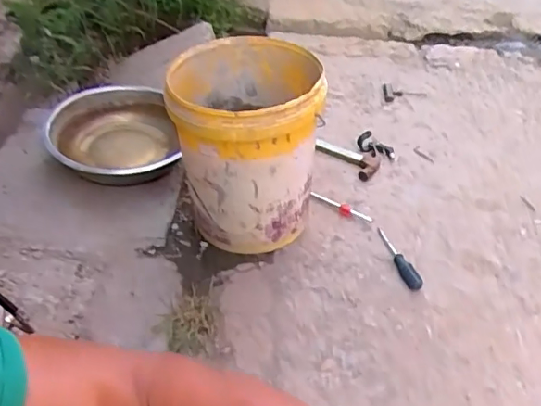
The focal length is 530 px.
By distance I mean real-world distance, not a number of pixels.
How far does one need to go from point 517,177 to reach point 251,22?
1.42m

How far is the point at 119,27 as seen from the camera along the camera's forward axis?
7.255 ft

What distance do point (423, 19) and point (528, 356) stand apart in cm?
189.8

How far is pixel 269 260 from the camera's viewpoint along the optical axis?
1.18 meters

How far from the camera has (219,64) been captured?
1.17 metres

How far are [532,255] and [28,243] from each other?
1134 millimetres

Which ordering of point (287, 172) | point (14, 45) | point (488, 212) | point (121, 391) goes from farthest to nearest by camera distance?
point (14, 45) → point (488, 212) → point (287, 172) → point (121, 391)

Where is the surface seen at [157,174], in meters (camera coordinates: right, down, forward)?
(-0.271, -0.068, 1.275)

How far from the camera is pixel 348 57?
78.89 inches

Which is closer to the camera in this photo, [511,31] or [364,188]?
[364,188]

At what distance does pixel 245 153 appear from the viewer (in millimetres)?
990

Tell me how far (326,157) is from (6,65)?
1.05m

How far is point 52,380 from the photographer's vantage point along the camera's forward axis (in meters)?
0.30

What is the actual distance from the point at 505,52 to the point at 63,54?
1754mm

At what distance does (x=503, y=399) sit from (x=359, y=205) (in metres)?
0.56

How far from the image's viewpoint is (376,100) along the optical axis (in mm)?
1766

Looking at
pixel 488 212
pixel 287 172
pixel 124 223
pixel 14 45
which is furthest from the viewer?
pixel 14 45

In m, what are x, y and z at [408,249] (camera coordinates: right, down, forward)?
(0.319, 0.109, 1.230)

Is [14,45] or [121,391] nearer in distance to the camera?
[121,391]

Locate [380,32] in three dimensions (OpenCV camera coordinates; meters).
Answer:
(0.525, -0.813, 2.537)

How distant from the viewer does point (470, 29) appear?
2.38 metres

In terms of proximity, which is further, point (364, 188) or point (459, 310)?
point (364, 188)

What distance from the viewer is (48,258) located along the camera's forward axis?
1.13 m
